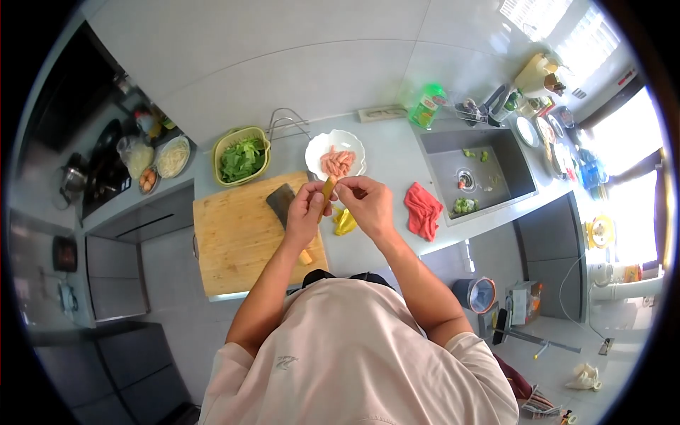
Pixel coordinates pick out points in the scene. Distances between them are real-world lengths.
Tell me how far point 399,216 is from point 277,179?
1.419ft

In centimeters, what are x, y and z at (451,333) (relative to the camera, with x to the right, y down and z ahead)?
(21.8, 23.0, 33.3)

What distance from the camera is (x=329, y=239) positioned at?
2.230 feet

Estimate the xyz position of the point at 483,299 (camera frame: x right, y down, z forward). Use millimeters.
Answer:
(1018, 598, 1197)

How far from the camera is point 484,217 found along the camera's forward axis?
2.346ft

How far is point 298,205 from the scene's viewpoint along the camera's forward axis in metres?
0.403

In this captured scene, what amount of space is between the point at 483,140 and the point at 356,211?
1077 mm

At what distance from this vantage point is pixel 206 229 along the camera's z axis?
0.655 m

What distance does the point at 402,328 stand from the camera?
326 millimetres

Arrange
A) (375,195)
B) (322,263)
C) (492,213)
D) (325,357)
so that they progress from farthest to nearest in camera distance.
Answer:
1. (492,213)
2. (322,263)
3. (375,195)
4. (325,357)

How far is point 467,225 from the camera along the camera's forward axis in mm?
713

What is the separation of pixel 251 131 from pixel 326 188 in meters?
0.480

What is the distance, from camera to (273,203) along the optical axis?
0.679 meters

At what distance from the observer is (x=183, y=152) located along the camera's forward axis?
0.702 m

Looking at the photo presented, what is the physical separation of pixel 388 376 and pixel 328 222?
1.728 feet

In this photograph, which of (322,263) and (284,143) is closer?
(322,263)

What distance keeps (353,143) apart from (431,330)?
24.24 inches

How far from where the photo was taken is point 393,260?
0.372m

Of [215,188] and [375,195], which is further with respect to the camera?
[215,188]

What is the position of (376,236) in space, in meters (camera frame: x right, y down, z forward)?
(0.063, 0.036, 0.361)

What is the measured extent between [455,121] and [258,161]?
0.840 m

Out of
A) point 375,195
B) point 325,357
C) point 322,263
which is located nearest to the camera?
point 325,357

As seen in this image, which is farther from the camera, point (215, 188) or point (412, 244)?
point (215, 188)
